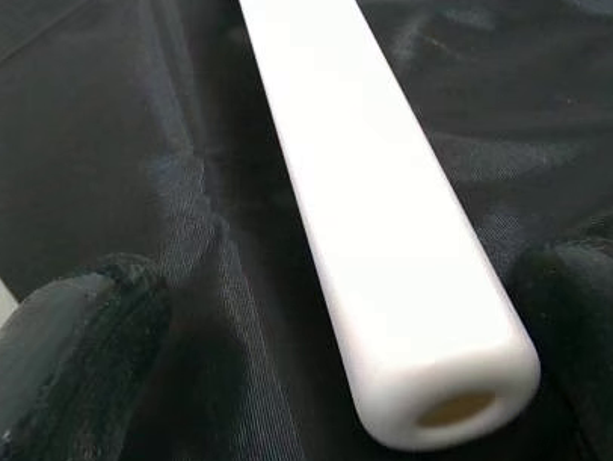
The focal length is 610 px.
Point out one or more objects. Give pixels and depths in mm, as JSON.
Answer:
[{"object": "cloth", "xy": [65, 52], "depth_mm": 182}, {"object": "loose leg", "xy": [351, 171], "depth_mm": 100}]

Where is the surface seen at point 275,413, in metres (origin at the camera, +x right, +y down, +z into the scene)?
(-0.005, 0.028, 0.097)

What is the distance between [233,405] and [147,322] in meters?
0.022

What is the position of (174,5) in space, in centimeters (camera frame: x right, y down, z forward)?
(-4.1, -7.0, 18.7)

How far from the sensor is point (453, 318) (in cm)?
8.1

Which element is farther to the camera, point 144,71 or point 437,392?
point 144,71

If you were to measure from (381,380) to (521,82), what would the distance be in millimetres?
96

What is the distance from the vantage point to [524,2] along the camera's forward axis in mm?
163

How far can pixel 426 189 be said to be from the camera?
0.096 metres

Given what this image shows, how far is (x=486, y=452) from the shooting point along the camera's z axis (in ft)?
0.301

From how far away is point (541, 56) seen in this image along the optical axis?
0.151m

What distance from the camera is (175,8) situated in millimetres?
186

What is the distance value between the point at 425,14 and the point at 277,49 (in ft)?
0.209

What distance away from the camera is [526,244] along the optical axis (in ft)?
0.371

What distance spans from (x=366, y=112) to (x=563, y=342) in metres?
0.049

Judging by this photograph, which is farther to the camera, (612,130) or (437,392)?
(612,130)

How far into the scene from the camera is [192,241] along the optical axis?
12.5 cm

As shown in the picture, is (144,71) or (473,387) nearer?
(473,387)
